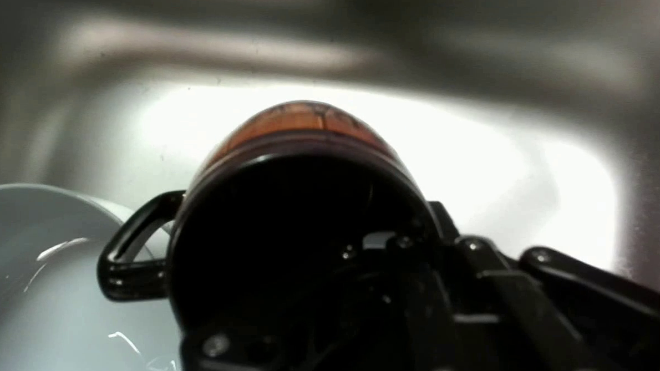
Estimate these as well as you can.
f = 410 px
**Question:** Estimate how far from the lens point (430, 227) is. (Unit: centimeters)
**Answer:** Roughly 13.3 cm from the viewpoint.

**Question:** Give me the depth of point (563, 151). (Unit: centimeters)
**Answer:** I'd say 21.6 cm.

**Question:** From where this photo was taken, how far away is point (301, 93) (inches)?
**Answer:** 9.9 in from the camera.

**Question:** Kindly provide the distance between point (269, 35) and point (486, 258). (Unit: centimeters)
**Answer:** My estimate is 19.6 cm.

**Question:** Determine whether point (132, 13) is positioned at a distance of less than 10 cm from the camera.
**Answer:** No

